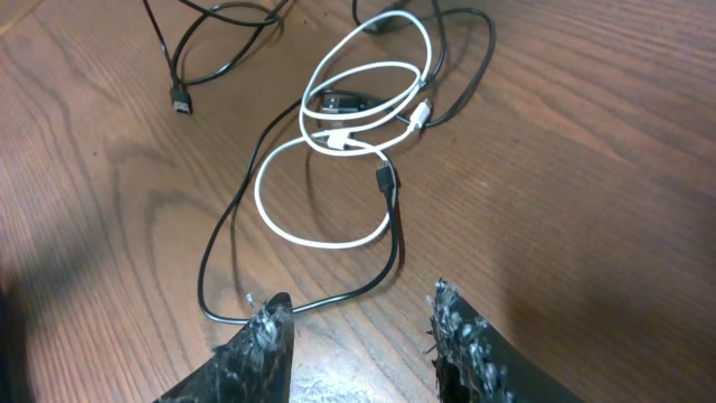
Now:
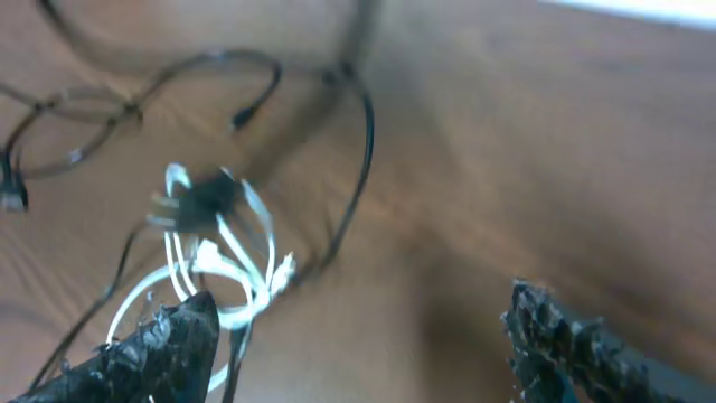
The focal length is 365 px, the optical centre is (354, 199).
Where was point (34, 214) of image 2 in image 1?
[197, 117]
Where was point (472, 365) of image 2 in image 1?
[675, 312]
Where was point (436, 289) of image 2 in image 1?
[626, 216]
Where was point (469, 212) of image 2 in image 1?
[685, 123]
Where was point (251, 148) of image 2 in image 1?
[395, 50]
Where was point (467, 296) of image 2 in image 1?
[672, 228]
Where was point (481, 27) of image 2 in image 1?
out of view
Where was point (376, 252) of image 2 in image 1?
[544, 167]
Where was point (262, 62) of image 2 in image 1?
out of view
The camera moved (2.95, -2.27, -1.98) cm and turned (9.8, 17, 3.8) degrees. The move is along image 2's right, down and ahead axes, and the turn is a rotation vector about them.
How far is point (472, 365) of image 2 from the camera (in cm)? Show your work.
Same point in image 1: (675, 312)
Lens distortion: small
Without the rotation = (675, 312) rotated by (-9.8, -17, -3.8) degrees = (538, 340)
Disparity in x = 538 − 472 = 66 px
Pixels from centre = 538 − 354 = 184 px
Depth = (focal length × move right − pixels from centre × move ahead) ÷ disparity = (365 × 2.95 − 184 × (-1.98)) ÷ 66 = (1076.75 − (-364.32)) ÷ 66 = 1441.07 ÷ 66 = 21.8 cm
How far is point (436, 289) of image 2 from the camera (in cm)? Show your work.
Same point in image 1: (626, 216)
Lens distortion: small
Without the rotation = (626, 216) rotated by (-9.8, -17, -3.8) degrees = (490, 260)
Disparity in x = 490 − 436 = 54 px
Pixels from centre = 490 − 354 = 136 px
Depth = (focal length × move right − pixels from centre × move ahead) ÷ disparity = (365 × 2.95 − 136 × (-1.98)) ÷ 54 = (1076.75 − (-269.28)) ÷ 54 = 1346.03 ÷ 54 = 24.9 cm
